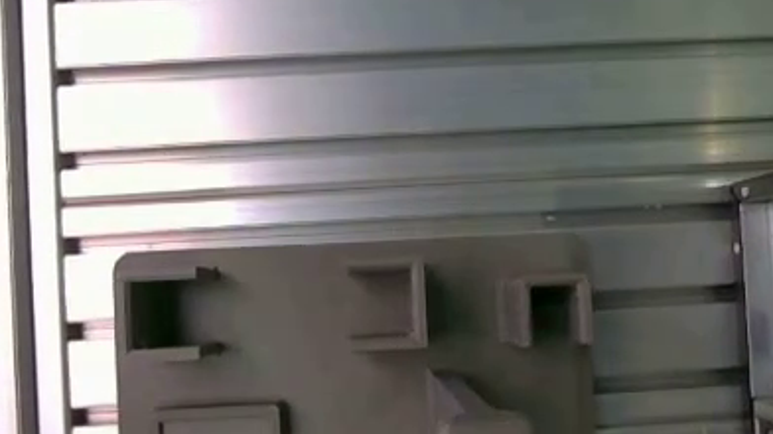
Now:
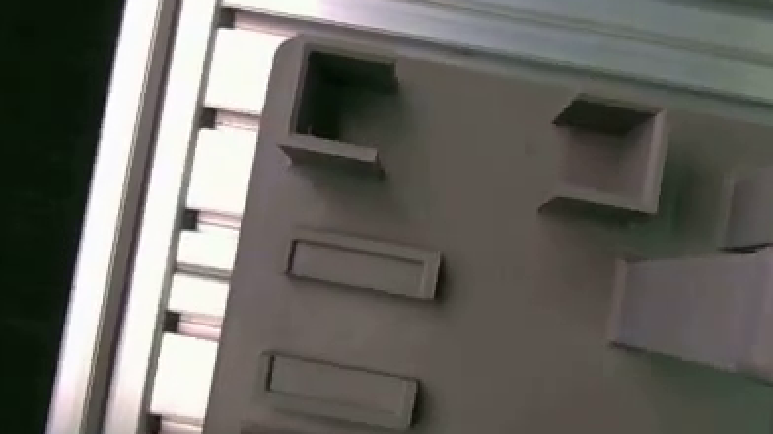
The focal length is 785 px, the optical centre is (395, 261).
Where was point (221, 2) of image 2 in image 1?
[62, 236]
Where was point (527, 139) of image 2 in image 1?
[330, 292]
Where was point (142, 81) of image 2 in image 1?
[11, 315]
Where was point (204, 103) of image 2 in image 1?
[67, 321]
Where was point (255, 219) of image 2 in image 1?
[128, 408]
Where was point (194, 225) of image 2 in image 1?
[83, 420]
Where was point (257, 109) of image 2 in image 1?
[110, 317]
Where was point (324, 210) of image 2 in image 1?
[181, 387]
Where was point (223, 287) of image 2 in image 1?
out of view
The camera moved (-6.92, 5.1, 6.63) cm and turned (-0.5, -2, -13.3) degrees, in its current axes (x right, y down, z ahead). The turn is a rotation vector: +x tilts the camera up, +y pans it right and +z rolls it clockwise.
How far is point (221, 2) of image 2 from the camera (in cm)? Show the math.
Match in image 1: (62, 236)
Lens distortion: small
Without the rotation = (62, 236) rotated by (0.5, 2, 13.3) degrees = (109, 158)
Parallax in y = 158 - 2 = 156 px
Pixels from centre = 158 - 261 = -103 px
Depth = (focal length * move down - pixels from centre * move ahead) / parallax = (785 * 5.1 - (-103) * 6.63) / 156 = (4003.5 - (-682.89)) / 156 = 4686.39 / 156 = 30.0 cm
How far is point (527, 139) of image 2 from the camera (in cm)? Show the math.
Match in image 1: (330, 292)
Lens distortion: small
Without the rotation = (330, 292) rotated by (0.5, 2, 13.3) degrees = (353, 273)
Parallax in x = 353 - 527 = -174 px
Pixels from centre = 353 - 395 = -42 px
Depth = (focal length * move right - pixels from centre * move ahead) / parallax = (785 * (-6.92) - (-42) * 6.63) / (-174) = (-5432.2 - (-278.46)) / (-174) = -5153.74 / (-174) = 29.6 cm
